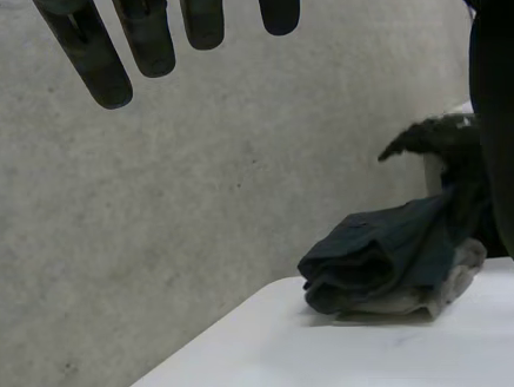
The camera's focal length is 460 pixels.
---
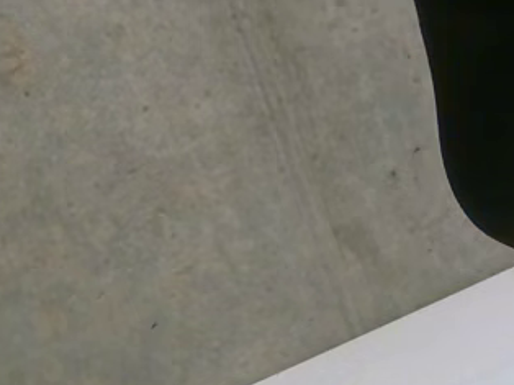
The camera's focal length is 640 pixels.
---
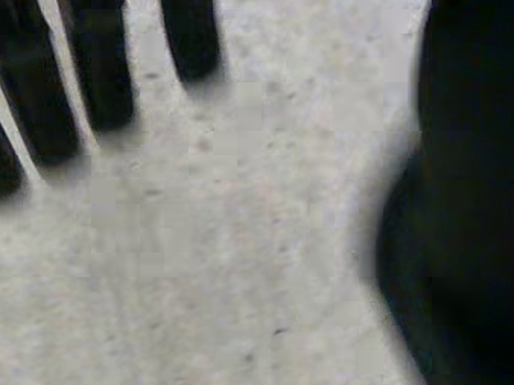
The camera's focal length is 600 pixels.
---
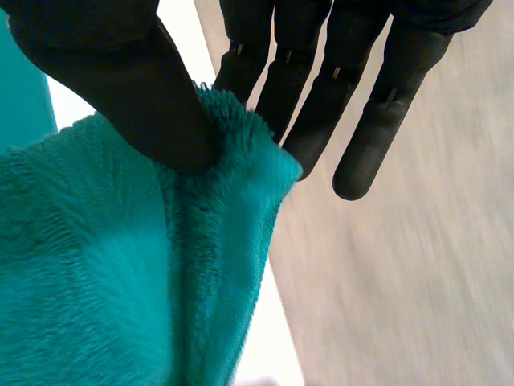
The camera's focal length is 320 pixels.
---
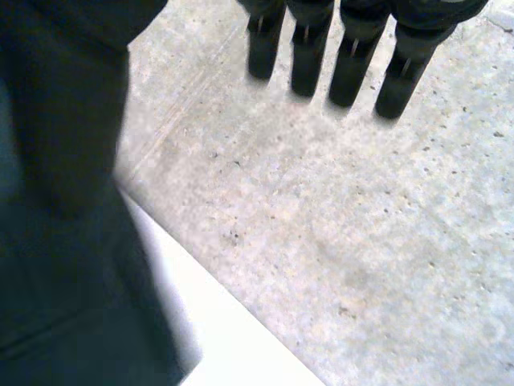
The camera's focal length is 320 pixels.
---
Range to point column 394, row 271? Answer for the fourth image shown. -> 52.4cm
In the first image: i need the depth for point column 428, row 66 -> 183.5cm
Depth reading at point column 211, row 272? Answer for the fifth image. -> 52.4cm
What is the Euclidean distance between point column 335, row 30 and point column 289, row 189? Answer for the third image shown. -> 19.3cm
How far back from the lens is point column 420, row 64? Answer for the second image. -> 74.9cm
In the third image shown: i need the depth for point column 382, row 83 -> 68.9cm
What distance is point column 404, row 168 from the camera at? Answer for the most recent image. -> 46.8cm
